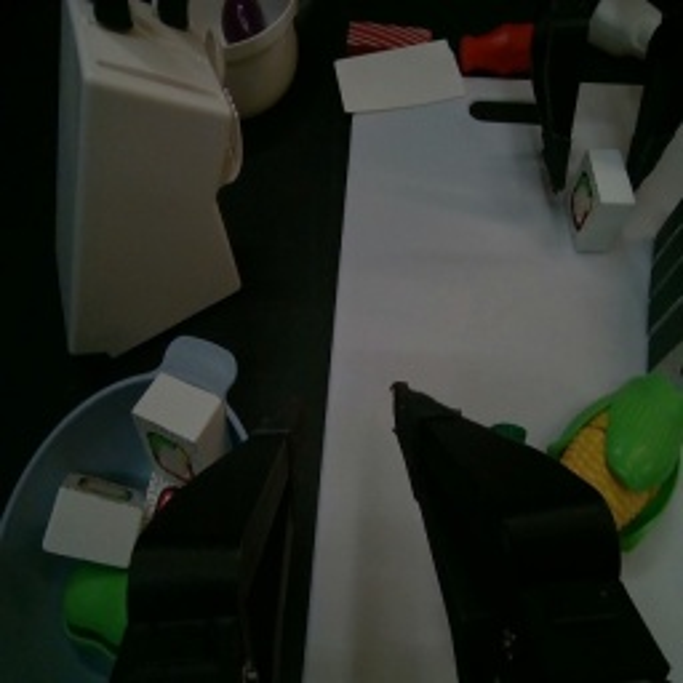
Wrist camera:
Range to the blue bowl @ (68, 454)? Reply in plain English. 204mm, roughly.
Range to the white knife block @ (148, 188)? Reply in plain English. 212mm, roughly.
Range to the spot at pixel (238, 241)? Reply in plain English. 304mm, roughly.
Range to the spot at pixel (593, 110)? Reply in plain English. 353mm, roughly.
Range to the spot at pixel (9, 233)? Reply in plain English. 318mm, roughly.
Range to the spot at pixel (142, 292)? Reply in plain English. 250mm, roughly.
